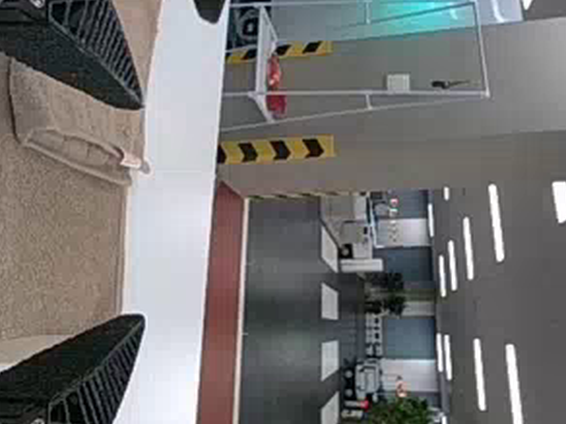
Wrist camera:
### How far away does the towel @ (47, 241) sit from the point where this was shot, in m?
Roughly 0.34 metres

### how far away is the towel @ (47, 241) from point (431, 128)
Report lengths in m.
Roughly 2.11 metres

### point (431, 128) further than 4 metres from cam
No

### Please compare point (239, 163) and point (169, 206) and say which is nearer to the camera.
Point (169, 206)

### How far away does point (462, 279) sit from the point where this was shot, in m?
Roughly 8.84 metres

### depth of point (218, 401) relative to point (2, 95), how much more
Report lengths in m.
Roughly 2.39 metres

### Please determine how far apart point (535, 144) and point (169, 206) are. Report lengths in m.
Roughly 2.21 metres

